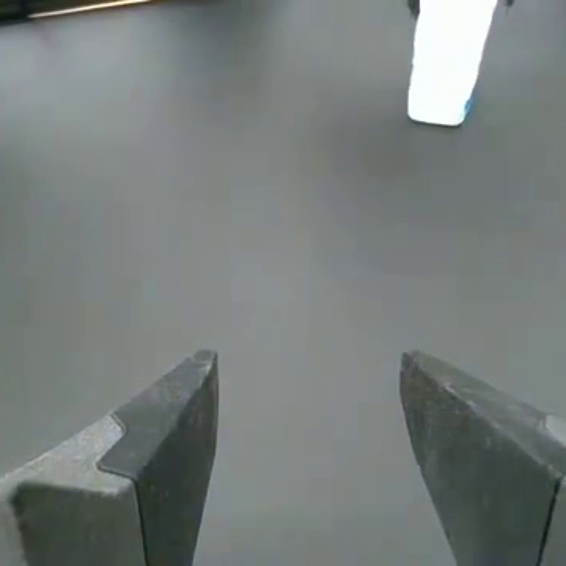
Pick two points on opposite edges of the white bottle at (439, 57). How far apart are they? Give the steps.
Actual size: about 3.7 cm
Edge pixels: (414, 54), (480, 64)
Apparent size = sqrt((480 - 414)^2 + (64 - 54)^2) = 67 px
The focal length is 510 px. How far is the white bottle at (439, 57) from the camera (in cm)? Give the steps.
Depth = focal length * actual size / apparent size = 510 * 3.7 / 67 = 28.2 cm
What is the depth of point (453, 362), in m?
0.26
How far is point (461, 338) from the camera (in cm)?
26.4
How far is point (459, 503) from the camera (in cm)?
8.0
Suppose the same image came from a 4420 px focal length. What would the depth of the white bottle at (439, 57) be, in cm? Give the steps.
Depth = focal length * actual size / apparent size = 4420 * 3.7 / 67 = 244.1 cm
